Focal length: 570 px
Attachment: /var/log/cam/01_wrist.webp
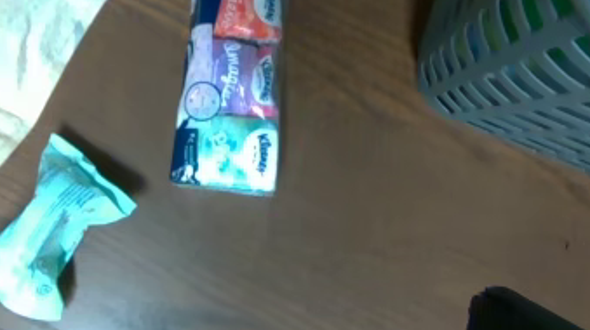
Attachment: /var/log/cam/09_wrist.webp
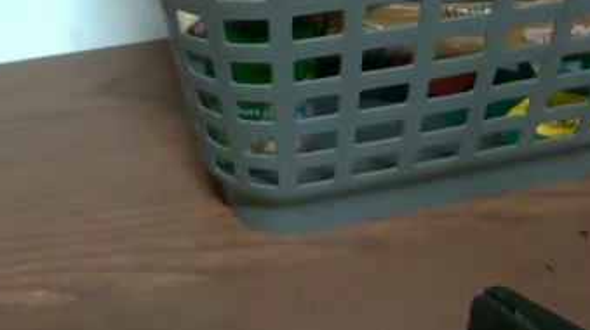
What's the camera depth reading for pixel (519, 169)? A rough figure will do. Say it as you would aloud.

thirty-seven centimetres

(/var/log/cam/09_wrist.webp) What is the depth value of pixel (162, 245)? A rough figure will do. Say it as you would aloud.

thirty-five centimetres

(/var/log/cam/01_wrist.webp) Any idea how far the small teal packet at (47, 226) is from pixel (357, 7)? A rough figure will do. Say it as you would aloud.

thirty centimetres

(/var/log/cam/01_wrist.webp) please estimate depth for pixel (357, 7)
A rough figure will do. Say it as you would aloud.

forty-seven centimetres

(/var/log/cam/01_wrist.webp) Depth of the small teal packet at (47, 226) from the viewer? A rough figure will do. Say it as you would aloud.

thirty-eight centimetres

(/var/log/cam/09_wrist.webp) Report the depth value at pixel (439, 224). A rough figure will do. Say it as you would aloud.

thirty-six centimetres

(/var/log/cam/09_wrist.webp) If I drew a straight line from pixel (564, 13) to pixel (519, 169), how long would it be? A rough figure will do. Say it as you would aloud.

eleven centimetres

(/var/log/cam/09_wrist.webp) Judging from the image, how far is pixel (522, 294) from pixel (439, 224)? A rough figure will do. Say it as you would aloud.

six centimetres

